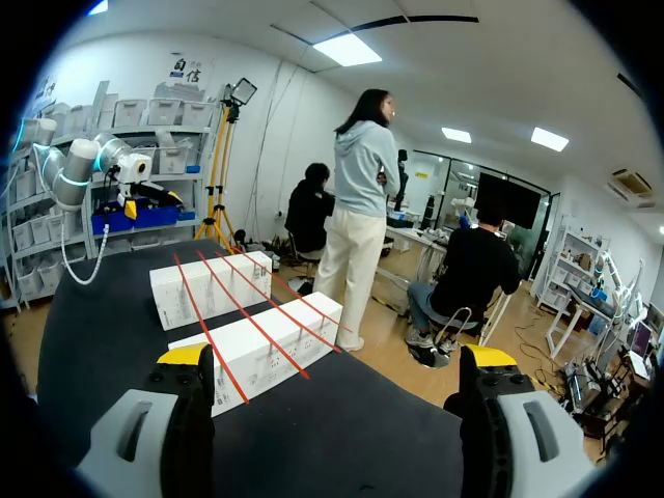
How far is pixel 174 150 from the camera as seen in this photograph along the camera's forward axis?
122.0cm

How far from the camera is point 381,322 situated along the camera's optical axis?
1824 mm

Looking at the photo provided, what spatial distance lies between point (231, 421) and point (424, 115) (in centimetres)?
451.1

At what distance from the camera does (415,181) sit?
5642 millimetres

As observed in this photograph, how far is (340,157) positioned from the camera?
1.090m

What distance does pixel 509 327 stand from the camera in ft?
6.341

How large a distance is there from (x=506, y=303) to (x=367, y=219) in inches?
48.31

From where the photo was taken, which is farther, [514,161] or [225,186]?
[514,161]

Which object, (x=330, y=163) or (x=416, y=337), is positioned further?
(x=330, y=163)

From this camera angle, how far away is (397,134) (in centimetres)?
467.3

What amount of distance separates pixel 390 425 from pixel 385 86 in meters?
3.636

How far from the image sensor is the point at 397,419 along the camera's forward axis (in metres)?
0.267

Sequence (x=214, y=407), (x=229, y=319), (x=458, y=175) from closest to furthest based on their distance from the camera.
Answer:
(x=214, y=407)
(x=229, y=319)
(x=458, y=175)

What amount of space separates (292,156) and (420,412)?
3.078m

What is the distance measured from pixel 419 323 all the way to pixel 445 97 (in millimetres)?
2976

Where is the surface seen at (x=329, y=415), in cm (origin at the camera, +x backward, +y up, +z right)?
(-26.5, -24.5, -1.2)

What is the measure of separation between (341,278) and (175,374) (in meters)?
1.321

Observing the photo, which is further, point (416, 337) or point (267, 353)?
point (416, 337)

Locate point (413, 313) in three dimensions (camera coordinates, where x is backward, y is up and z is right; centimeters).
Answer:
(-153.9, -45.4, 57.2)

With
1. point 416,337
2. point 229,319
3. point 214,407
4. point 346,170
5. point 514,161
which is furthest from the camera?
point 514,161

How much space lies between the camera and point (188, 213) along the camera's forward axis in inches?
63.80

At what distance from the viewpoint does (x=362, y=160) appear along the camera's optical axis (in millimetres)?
1009

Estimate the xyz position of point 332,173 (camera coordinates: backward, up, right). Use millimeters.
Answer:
(-3508, 1341, -85)
